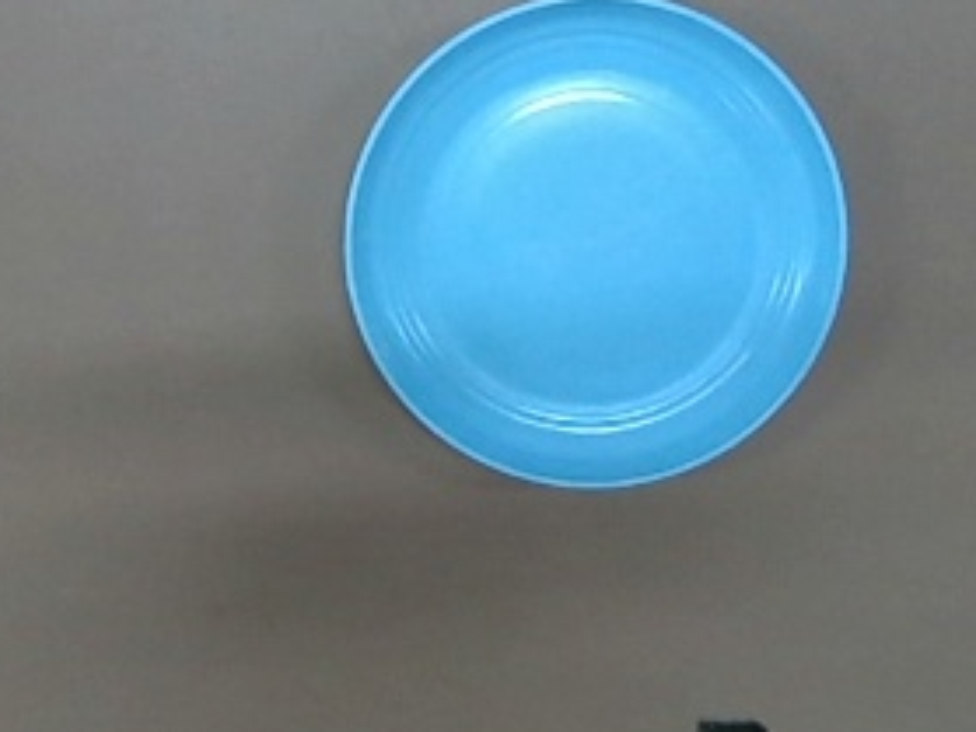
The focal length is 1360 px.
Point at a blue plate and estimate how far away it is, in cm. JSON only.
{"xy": [596, 222], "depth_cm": 55.3}
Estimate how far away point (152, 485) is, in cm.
57.7
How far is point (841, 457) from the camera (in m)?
0.569
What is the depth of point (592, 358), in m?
0.559
